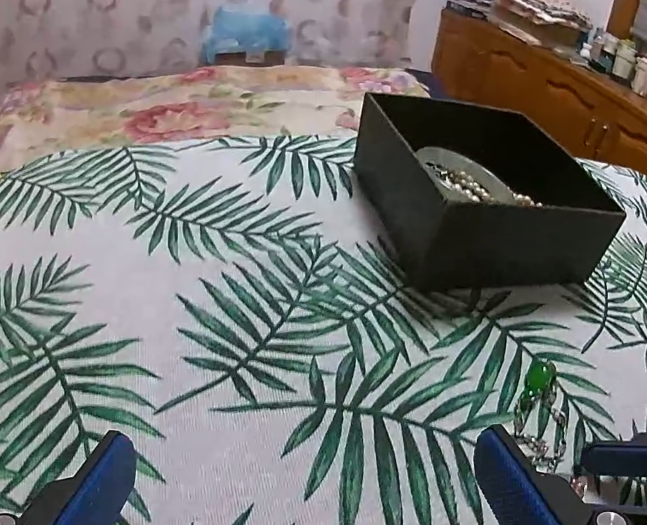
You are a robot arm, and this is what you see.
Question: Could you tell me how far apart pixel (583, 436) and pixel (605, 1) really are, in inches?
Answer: 84.3 inches.

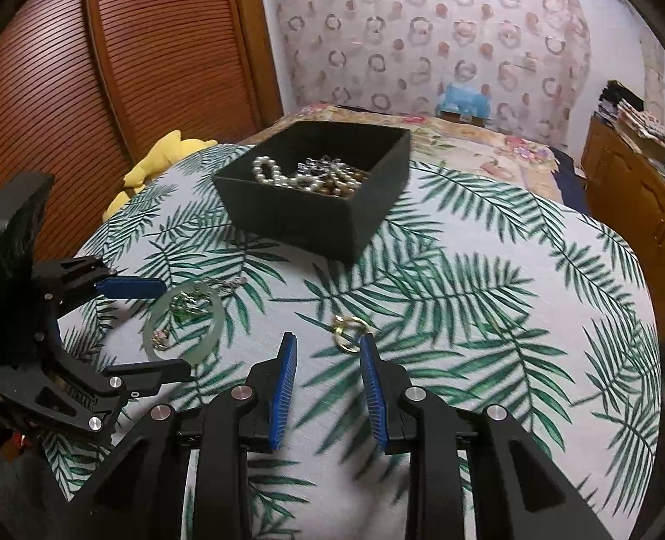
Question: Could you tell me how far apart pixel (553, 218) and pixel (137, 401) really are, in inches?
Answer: 15.3 inches.

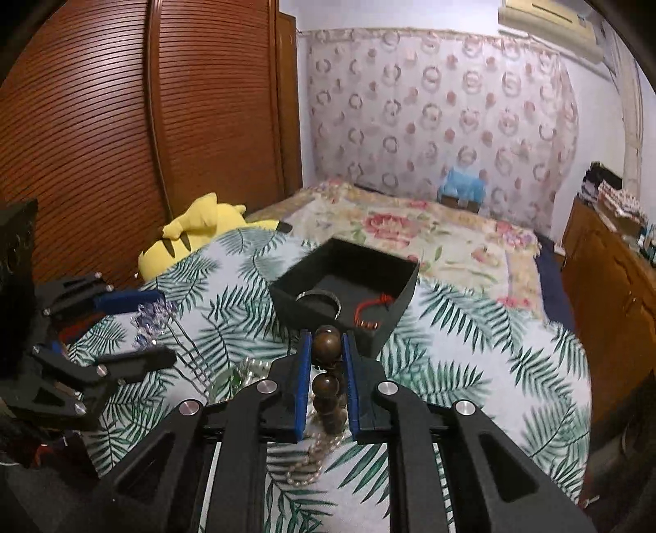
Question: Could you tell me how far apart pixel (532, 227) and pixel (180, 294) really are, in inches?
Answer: 87.5 inches.

